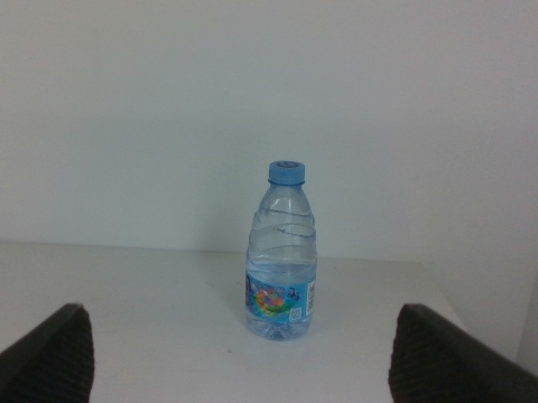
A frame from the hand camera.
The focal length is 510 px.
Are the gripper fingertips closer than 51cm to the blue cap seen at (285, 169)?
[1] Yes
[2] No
[1] Yes
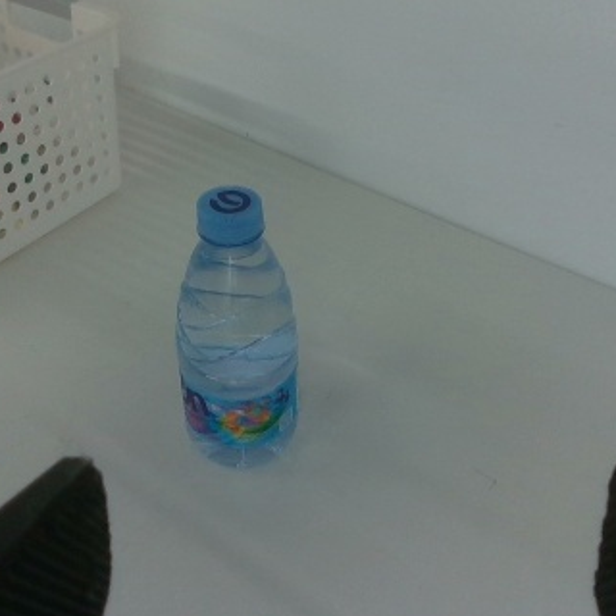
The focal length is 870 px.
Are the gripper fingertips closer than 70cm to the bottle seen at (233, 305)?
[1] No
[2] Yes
[2] Yes
